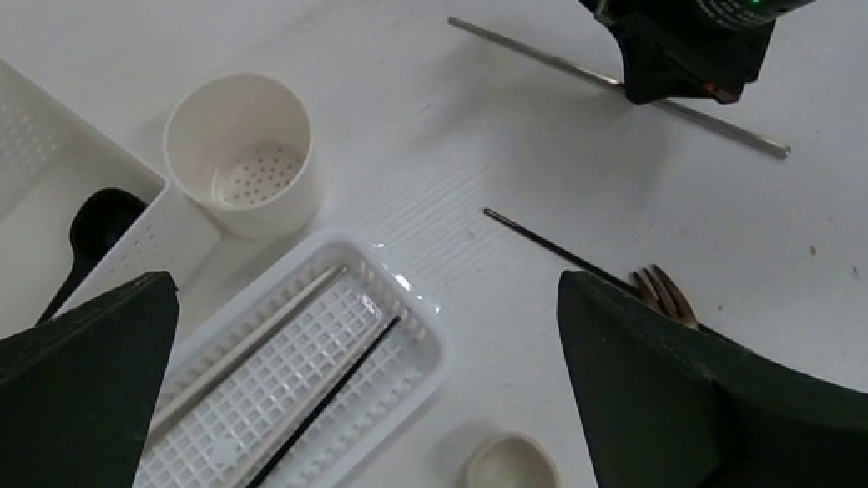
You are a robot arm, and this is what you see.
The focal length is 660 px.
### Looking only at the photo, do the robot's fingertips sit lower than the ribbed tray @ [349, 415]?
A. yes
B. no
B.

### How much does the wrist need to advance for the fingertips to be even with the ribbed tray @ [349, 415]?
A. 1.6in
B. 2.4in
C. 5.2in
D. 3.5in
B.

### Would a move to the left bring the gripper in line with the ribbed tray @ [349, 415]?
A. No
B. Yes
B.

